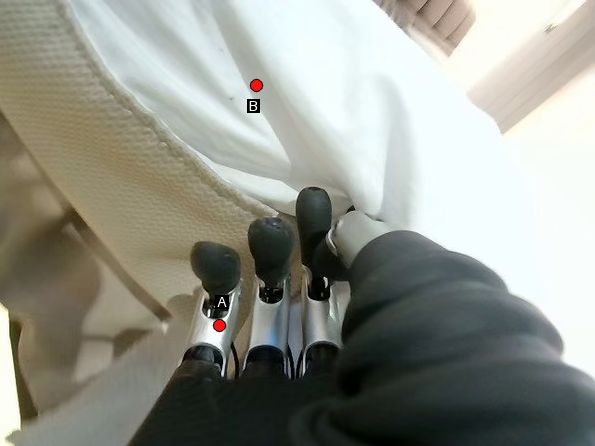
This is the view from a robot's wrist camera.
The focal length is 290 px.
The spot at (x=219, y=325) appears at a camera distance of 0.10 m.
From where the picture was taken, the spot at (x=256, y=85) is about 0.12 m away.
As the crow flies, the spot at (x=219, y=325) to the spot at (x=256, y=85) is 0.10 m.
